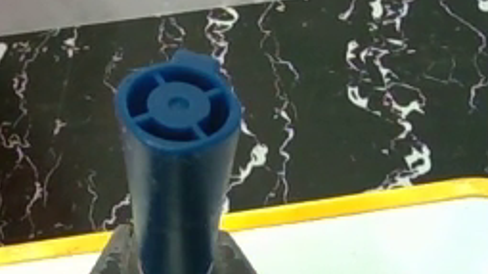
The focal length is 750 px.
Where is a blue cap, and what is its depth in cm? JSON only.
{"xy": [177, 108], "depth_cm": 7.9}
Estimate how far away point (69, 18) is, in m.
0.664
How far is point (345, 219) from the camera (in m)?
0.218
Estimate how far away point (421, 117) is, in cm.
52.1
